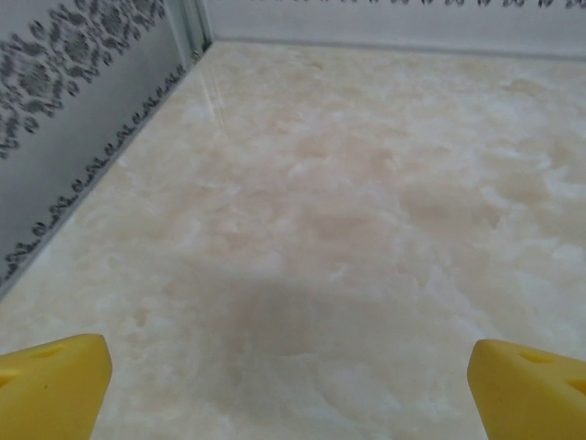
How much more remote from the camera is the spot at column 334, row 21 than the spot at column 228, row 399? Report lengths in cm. by 26.1 centimeters
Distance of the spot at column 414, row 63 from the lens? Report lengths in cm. Estimated at 40.8 centimeters.
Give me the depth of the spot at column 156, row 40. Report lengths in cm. 45.5 centimeters.
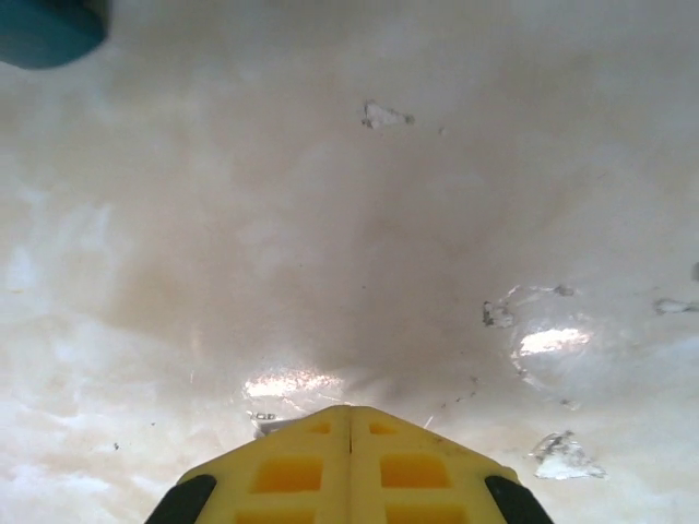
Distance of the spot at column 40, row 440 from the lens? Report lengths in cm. Estimated at 13.5 centimeters.
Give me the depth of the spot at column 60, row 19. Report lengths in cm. 9.1 centimeters.
